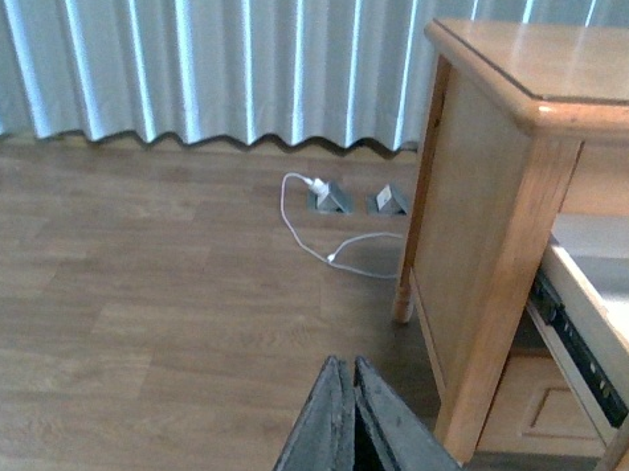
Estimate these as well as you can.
How far off is the point at [201, 9] from whoever took this picture in feet? Leave out the unit. 4.8
Which is at a greater distance from the camera, the point at [297, 11] or the point at [548, 173]? point at [297, 11]
How much extra distance from the camera does the point at [150, 49] have compared with the point at [90, 211] in feet? Leave out the unit. 0.7
How far from the camera would you say the point at [146, 445] is in feet? Leave out the unit. 2.4
camera to the point at [572, 271] distance pls
I need it in feet. Leave out the unit. 1.4
